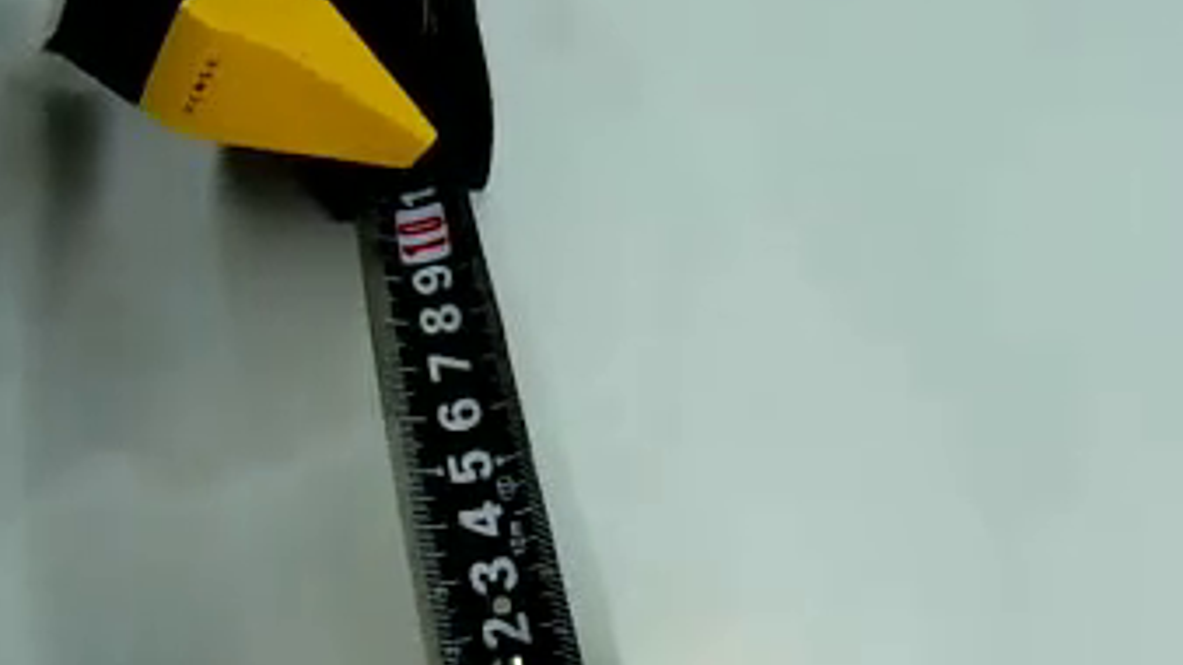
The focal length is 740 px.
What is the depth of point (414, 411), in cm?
12.7
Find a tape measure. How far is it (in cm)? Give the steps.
Pixel: (474, 509)
Edges: (399, 490), (528, 459)
Size in the image = sqrt((528 - 399)^2 + (490 - 459)^2) = 133 px
True size: about 2.3 cm
Distance from the camera = focal length * true size / size in the image = 740 * 2.3 / 133 = 12.8 cm
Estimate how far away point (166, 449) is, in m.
0.150
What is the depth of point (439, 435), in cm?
12.5
